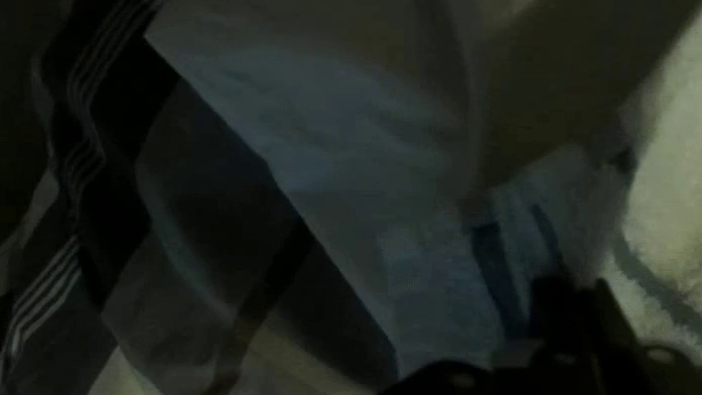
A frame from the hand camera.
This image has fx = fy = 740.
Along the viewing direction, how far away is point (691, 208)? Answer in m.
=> approx. 0.190 m
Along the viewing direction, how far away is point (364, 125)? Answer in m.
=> approx. 0.201 m
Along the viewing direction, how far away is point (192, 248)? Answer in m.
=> approx. 0.283 m
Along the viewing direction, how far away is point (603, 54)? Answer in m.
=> approx. 0.185 m
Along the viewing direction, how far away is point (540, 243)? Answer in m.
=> approx. 0.174 m
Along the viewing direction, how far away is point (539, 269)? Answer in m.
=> approx. 0.174 m
